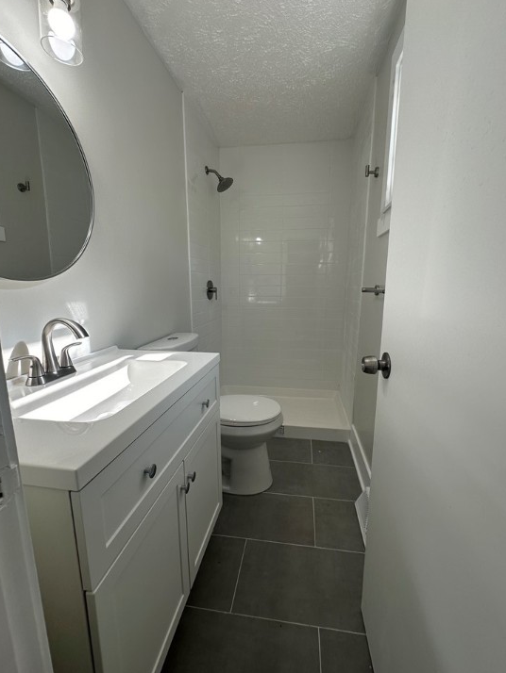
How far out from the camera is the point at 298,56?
156 cm

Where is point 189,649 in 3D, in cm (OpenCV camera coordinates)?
(-21, 102, 96)

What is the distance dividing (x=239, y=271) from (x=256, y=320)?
0.50 metres

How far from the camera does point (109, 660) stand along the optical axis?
0.60 m

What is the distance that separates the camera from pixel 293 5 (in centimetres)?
127

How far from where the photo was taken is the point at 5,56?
2.64ft

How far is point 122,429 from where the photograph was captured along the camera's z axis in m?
0.61

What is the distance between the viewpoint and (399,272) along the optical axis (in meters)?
0.70

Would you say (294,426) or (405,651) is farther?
(294,426)

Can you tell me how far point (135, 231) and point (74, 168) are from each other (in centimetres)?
39

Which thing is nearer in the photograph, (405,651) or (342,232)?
(405,651)

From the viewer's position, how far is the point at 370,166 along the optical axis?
1755 millimetres

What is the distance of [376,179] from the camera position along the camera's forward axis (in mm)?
1728

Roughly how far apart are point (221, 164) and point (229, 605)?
10.1 ft

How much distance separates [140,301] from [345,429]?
1.70 meters

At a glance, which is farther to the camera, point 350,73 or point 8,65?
point 350,73

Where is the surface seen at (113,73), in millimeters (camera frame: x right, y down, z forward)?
(-588, -1116, 1252)

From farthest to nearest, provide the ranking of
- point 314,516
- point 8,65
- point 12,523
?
point 314,516 → point 8,65 → point 12,523

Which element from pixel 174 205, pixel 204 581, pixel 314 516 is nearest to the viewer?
pixel 204 581

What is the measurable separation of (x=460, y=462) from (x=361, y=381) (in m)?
1.56

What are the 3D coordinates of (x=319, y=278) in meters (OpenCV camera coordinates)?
(0.63, -0.55, 2.76)

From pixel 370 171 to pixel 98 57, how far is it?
141 centimetres

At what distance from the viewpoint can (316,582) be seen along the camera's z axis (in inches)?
46.1
